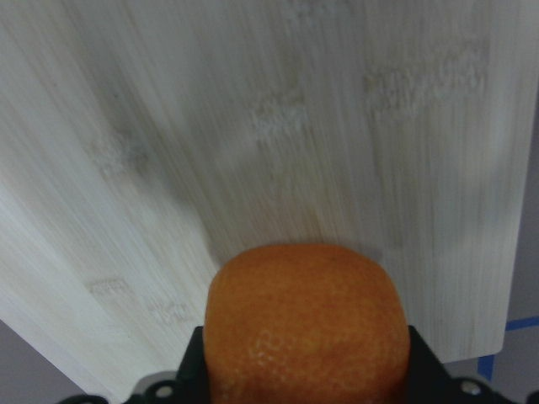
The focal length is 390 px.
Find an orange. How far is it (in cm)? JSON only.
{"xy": [306, 326], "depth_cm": 11.9}
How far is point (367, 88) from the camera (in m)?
0.122
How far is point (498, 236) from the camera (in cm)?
16.3
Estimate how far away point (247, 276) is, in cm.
13.5
